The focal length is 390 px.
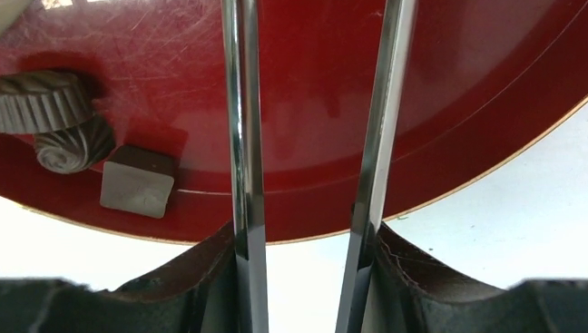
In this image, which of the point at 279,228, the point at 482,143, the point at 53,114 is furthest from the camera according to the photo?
the point at 279,228

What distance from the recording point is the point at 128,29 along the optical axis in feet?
0.463

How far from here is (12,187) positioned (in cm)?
16.2

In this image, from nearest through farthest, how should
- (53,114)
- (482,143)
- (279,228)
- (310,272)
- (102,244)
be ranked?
(53,114) → (482,143) → (279,228) → (102,244) → (310,272)

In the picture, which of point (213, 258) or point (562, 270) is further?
point (562, 270)

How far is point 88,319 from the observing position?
0.128 feet

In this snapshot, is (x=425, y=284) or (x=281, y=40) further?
(x=281, y=40)

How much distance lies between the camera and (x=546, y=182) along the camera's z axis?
19.9 centimetres

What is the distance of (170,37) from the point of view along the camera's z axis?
0.143m

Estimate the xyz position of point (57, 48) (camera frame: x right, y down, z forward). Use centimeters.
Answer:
(-8.6, -4.3, 14.5)

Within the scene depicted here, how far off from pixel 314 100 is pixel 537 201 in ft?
0.460

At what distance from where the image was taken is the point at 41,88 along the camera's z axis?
0.449 ft

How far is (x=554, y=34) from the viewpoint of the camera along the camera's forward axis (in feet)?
0.474

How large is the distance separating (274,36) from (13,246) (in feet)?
0.615

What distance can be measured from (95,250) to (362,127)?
6.42 inches

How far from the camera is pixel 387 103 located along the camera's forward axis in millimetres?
86

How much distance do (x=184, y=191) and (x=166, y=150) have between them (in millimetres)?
24

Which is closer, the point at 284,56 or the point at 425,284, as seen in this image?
the point at 425,284

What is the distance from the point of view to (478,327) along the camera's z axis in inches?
1.69

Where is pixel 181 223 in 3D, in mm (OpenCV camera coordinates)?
(-51, 26, 182)

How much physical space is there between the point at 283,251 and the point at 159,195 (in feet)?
0.281

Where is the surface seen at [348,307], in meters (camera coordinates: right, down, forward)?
(0.014, 0.036, 0.100)

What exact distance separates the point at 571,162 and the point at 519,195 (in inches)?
1.14
